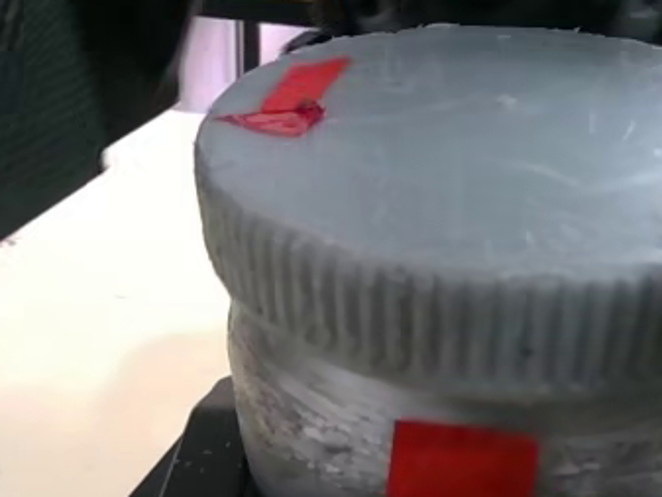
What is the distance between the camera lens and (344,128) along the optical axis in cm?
6.3

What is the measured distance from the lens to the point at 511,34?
0.08m

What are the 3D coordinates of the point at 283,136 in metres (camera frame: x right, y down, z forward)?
(-0.003, -0.009, 0.062)

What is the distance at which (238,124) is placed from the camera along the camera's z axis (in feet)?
0.21

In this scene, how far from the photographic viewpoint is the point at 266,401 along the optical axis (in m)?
0.06

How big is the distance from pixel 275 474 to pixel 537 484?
0.02 m

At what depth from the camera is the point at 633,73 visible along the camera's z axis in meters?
0.07

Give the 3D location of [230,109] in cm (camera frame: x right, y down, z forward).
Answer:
(-0.8, -1.1, 6.6)

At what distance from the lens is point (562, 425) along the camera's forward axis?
0.168 ft

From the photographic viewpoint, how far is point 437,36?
0.249ft

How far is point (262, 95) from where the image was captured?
6.8cm

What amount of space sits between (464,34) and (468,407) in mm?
40

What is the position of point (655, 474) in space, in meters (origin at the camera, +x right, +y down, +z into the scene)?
(0.024, 0.016, 0.053)

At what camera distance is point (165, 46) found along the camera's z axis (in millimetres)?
96
